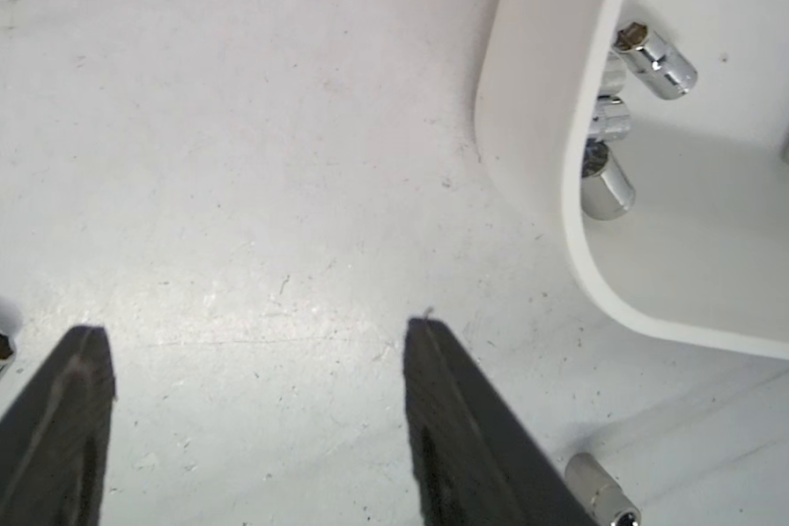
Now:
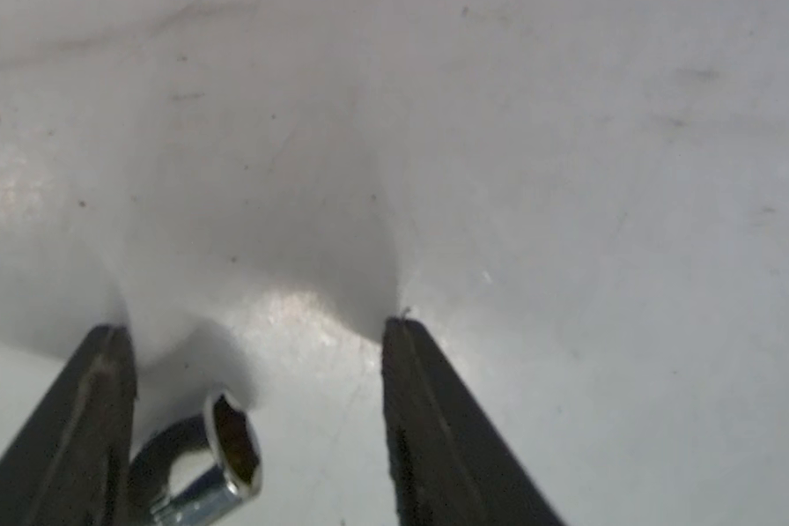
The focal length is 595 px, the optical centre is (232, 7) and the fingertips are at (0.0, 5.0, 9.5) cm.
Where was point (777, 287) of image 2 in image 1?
[107, 95]
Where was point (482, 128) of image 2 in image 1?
out of view
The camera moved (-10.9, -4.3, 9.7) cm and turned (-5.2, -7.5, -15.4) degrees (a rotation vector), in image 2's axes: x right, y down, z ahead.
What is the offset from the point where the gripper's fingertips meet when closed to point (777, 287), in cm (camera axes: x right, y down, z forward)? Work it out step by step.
Same point in image 1: (107, 95)
Lens distortion: small
Without the rotation = (107, 95) rotated by (5.2, 7.5, 15.4) degrees = (175, 15)
Shift in x = 175 - 777 = -602 px
Pixels from centre = 175 - 232 = -57 px
Depth = (focal length · move right - pixels from centre · move ahead) / shift = (595 · (-10.9) - (-57) · 9.7) / (-602) = (-6485.5 - (-552.9)) / (-602) = -5932.6 / (-602) = 9.9 cm
Right of the camera ≈ 9.0 cm
Down from the camera ≈ 4.4 cm
Offset = (right, down, depth) - fingertips = (9.0, 4.4, 9.9) - (0.0, 5.0, 9.5) = (9.0, -0.6, 0.4) cm
Is that point where the fingertips would close? no
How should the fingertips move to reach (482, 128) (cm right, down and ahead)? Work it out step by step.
Same point in image 1: out of view, so can't triangulate
Depth by eye ≈ 9.0 cm
Right of the camera = (x - centre x) · depth / focal length = (482 - 232) · 9.0 / 595 = 3.8 cm
Down from the camera = (y - centre y) · depth / focal length = (128 - 7) · 9.0 / 595 = 1.8 cm
Offset = (right, down, depth) - fingertips = (3.8, 1.8, 9.0) - (0.0, 5.0, 9.5) = (3.8, -3.2, -0.5) cm
Is that point where the fingertips would close? no
